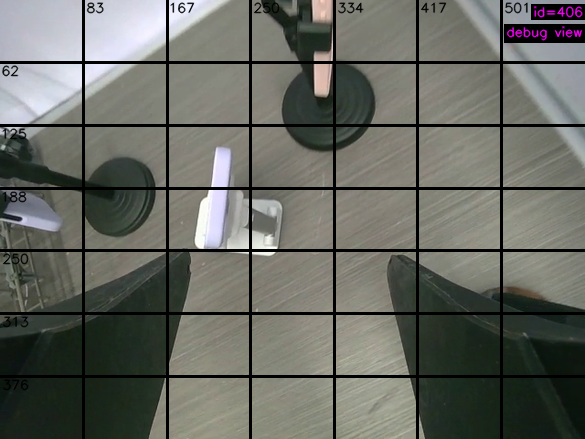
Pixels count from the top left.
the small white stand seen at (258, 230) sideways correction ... left: 3.5 centimetres
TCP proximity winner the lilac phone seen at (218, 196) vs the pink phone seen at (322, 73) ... the lilac phone
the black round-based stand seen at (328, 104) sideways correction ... right: 4.2 centimetres
